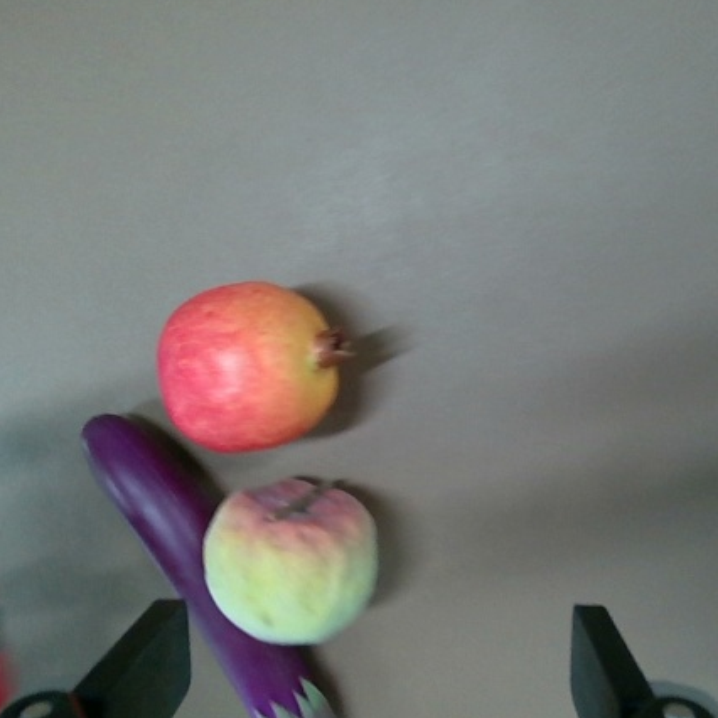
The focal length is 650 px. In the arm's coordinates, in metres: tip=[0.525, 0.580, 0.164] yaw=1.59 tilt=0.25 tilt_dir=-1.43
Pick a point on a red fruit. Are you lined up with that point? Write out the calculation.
Red fruit: pixel (250, 353)
Where the gripper would land: (485, 453)
Error right in the picture ≈ -0.089 m
Error up in the picture ≈ 0.056 m
Picture right, in the arm's axes = (cos(yaw), sin(yaw)) = (cos(1.59), sin(1.59)) = (-0.019, 1.000)
Picture up, in the arm's axes = (-sin(yaw), cos(yaw)) = (-1.000, -0.019)
Move = error right * picture right + error up * picture up = -0.089 * (-0.019, 1.000) + 0.056 * (-1.000, -0.019) = (-0.054, -0.090) m
Goal = tip + move = (0.525, 0.580) + (-0.054, -0.090) = (0.471, 0.490) m
Distance to move = sqrt((-0.054)^2 + (-0.090)^2) = 0.105 m
Lined up (within 0.02 m)? 0.105 >= 0.02, so no
